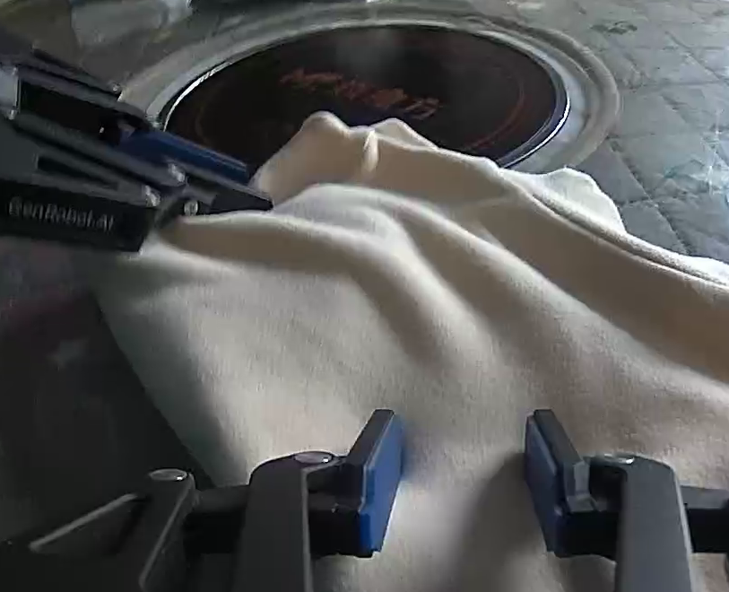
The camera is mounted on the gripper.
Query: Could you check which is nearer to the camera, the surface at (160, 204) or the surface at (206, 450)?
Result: The surface at (206, 450)
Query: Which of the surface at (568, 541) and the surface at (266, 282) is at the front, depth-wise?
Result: The surface at (568, 541)
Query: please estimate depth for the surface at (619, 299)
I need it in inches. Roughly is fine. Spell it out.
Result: Seven inches
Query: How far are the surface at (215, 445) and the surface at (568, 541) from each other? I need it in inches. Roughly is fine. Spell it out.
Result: Three inches
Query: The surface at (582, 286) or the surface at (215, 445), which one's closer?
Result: The surface at (215, 445)
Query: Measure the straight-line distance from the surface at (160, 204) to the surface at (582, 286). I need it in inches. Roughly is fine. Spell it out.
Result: Five inches
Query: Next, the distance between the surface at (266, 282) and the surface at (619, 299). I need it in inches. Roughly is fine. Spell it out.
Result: Four inches
